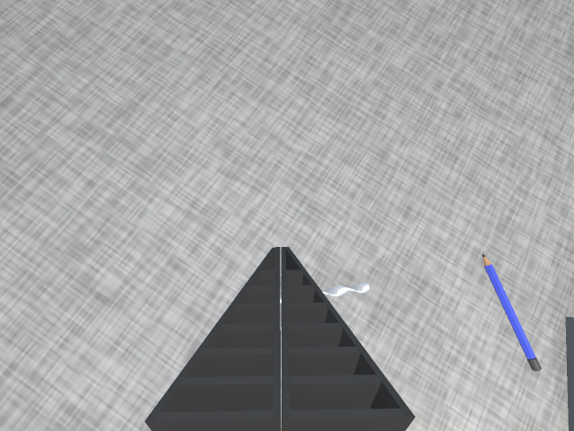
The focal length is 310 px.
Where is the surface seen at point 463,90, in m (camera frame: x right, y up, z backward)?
(0.212, 0.150, -0.368)

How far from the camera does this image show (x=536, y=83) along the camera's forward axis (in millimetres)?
382

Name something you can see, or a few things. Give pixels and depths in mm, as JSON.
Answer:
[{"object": "pencil", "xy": [511, 315], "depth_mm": 297}]

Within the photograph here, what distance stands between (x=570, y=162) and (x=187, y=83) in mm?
447

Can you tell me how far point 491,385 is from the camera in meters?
0.285

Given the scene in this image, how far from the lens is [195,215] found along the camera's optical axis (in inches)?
11.72

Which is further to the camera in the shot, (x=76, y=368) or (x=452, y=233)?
(x=452, y=233)

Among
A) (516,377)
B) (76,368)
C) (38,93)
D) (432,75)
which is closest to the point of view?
(76,368)

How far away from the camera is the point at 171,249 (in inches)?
11.31

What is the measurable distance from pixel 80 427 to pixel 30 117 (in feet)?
0.949

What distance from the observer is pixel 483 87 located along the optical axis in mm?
372

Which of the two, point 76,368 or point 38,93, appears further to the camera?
point 38,93

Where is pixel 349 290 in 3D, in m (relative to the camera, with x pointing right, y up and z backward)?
(0.058, -0.070, -0.286)

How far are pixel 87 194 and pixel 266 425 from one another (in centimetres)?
30.1

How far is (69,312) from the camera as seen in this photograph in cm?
26.5

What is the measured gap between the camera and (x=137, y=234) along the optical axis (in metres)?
0.288

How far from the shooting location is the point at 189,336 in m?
0.270

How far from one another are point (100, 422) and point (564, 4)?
0.723 m
